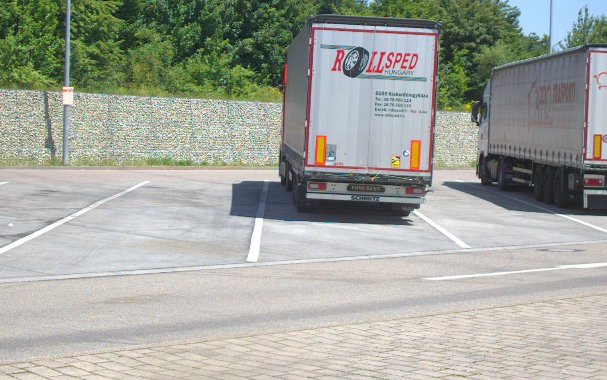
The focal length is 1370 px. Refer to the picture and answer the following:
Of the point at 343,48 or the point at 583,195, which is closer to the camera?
the point at 343,48

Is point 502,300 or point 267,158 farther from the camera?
point 267,158

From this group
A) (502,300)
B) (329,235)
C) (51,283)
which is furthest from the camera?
(329,235)

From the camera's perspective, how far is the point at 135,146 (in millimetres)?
50644

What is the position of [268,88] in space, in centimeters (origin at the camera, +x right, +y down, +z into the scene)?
(-152, -434, 5860)

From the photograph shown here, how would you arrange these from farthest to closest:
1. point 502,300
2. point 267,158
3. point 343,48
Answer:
point 267,158 → point 343,48 → point 502,300

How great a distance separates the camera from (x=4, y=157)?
4629 cm

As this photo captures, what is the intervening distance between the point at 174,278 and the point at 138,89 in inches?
1457

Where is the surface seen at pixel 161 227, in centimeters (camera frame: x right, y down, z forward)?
(-246, 65, 2373)

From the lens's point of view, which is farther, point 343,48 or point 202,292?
point 343,48

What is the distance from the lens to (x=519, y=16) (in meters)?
73.7

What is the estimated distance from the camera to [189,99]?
52.7 meters

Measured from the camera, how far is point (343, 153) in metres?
26.7

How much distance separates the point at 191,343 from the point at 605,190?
2331 centimetres

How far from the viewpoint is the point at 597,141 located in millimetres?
31655

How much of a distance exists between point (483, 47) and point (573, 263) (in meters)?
53.4

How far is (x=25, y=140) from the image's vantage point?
155 feet

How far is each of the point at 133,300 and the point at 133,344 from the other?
10.9 ft

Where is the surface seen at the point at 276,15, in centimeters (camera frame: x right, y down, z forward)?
(-119, -757, 5975)

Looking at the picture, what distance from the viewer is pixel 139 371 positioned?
8482 millimetres

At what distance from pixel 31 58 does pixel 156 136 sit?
5.46 m

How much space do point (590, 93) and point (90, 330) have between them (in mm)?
23289

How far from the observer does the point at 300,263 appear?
1893 centimetres
